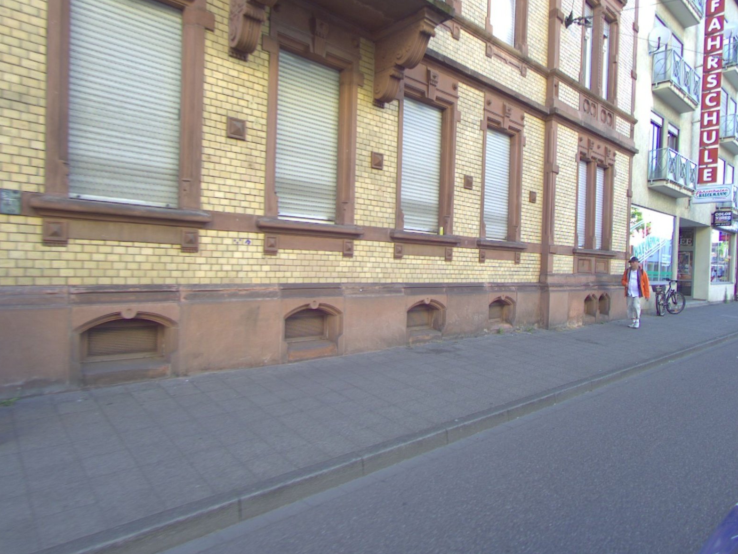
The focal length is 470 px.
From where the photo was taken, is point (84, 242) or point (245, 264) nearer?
point (84, 242)

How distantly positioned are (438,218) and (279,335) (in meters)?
3.68

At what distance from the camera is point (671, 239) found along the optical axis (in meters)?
16.4

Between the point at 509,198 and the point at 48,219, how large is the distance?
7.94 metres

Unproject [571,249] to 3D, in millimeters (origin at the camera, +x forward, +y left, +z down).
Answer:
(10708, -4668, -596)

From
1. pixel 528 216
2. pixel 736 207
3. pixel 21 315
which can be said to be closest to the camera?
pixel 21 315

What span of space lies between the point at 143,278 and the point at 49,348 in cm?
103

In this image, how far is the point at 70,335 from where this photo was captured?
14.4ft

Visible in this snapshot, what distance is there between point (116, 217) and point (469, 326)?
19.1ft

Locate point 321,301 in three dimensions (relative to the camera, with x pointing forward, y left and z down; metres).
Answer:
(6.26, 0.63, 0.31)

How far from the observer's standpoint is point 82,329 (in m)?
4.61

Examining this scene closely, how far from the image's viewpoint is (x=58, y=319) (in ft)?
14.2

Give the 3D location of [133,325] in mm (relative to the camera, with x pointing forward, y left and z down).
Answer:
(4976, 2482, 495)

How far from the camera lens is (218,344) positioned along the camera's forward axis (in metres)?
5.32

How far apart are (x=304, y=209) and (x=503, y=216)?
4.82 m

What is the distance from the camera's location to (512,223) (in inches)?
377

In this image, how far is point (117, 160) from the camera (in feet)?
15.9

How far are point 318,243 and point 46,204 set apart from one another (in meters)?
3.04

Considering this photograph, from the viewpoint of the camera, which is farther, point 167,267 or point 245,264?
point 245,264

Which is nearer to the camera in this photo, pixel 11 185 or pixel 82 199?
pixel 11 185

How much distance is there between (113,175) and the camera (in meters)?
4.83

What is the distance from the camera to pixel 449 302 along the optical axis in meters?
8.00

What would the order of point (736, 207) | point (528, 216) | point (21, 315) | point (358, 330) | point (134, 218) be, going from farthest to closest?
point (736, 207)
point (528, 216)
point (358, 330)
point (134, 218)
point (21, 315)
